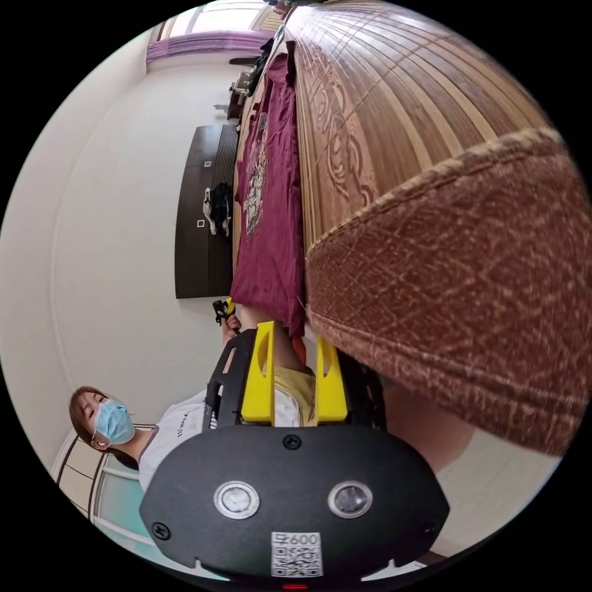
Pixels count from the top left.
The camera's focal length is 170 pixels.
How much distance separates the camera from the point at 163,272 in meters? Format: JSON -> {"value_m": 1.63}
Tell me if the point at 147,343 is nearer to the camera than 3 m. Format: JSON -> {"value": true}
Estimate how far from the lens the point at 346,412 is. [meters] Format: JSON -> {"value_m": 0.06}
Distance of the point at 372,434 from the lens in meters? Format: JSON -> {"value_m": 0.04}
how far apart the point at 163,272 and the point at 213,287
[meters] Format: JSON -> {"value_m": 0.64}
What is the true 3D distance from the point at 195,222 to the point at 150,216 in meters? Format: JSON -> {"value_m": 0.61}
distance from camera to the point at 195,222 in meters? Format: JSON -> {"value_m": 1.85}
Work out how far the point at 150,216 is from the camera's viewpoint. [meters] Format: JSON -> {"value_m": 1.51}
